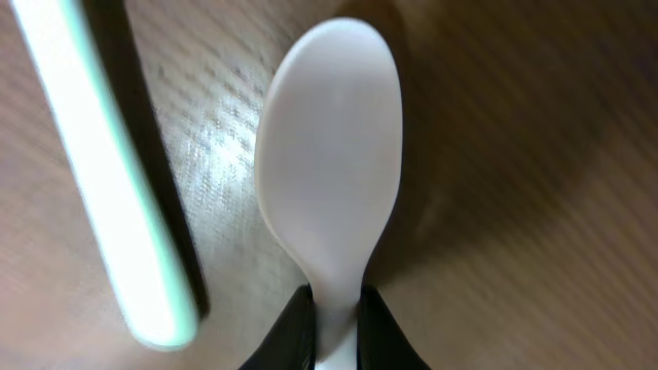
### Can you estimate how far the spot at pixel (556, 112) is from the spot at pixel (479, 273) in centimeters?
5.0 cm.

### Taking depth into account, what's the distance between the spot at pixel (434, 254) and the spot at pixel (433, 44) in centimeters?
5.8 cm.

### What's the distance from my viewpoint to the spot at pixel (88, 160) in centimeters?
7.9 cm.

